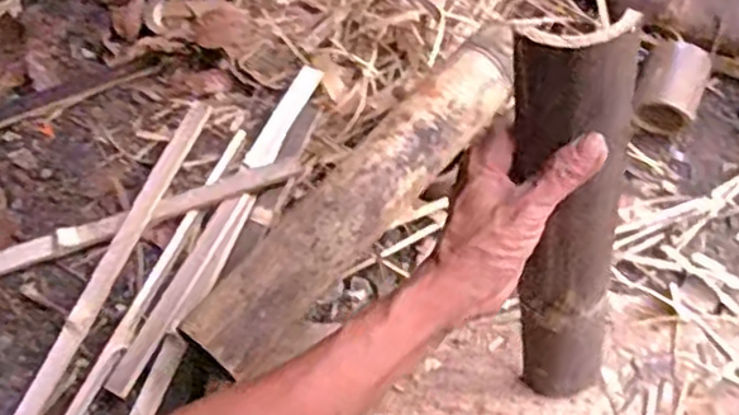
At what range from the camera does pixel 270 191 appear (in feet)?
2.70

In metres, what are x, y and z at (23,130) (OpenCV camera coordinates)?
(-0.418, -0.092, 0.935)

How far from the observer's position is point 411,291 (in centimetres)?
44.2

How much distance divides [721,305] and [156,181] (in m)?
0.59

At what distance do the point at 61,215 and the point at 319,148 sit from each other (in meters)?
0.30

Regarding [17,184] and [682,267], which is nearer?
[682,267]

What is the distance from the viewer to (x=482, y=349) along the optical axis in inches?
28.37

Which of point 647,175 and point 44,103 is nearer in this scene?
point 647,175

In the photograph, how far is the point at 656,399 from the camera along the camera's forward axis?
68.7 cm

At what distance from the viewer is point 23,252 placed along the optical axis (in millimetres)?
834

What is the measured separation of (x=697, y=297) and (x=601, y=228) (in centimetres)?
29.2

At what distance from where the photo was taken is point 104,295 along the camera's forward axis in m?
0.79

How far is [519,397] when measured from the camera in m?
0.70

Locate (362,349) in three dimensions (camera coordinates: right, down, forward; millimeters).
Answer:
(-4, 80, 435)

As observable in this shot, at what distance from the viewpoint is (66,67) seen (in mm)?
960

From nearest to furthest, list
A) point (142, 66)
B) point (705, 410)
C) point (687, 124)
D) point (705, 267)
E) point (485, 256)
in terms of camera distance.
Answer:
point (485, 256) → point (705, 410) → point (705, 267) → point (687, 124) → point (142, 66)

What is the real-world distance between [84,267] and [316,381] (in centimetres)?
46.6

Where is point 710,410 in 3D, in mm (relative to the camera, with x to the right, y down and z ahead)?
(299, 178, 679)

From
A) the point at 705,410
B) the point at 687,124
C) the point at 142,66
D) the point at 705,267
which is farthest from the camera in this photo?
the point at 142,66

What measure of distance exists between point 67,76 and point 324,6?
0.33m

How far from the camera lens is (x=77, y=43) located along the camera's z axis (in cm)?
99.4

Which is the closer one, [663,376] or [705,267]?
[663,376]

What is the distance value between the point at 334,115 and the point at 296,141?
0.05 m
